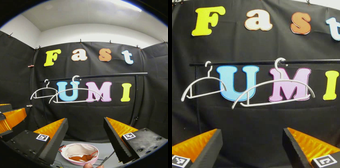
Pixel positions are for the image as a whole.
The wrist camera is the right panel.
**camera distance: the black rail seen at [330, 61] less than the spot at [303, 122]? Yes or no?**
yes

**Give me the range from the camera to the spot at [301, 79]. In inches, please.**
41.6 in

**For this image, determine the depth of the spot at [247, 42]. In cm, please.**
99.9 cm

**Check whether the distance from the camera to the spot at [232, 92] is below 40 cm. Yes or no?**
no

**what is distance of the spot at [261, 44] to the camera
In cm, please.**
101.5 cm

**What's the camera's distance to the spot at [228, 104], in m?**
1.015 m

